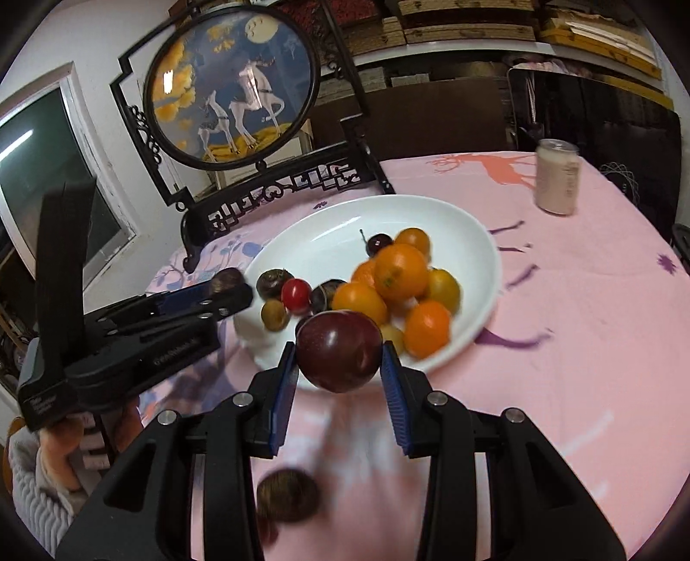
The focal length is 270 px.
1. Tell me whether the drink can at (556, 187) has to head closer to the camera or farther from the camera to reach the black carved stand at (346, 164).
farther
2. So in this shot, is the black carved stand at (346, 164) right or left of the drink can at (556, 187)?
left
3. Which is it for the black carved stand at (346, 164) to reach the dark brown fruit at (339, 345): farther from the camera, or closer to it?
closer
4. The dark brown fruit at (339, 345) narrower than 20 millimeters? Answer yes or no.
no
5. To bring the white plate at (322, 248) to the drink can at (556, 187), should the robot move it toward the left or the right side of the image?
right
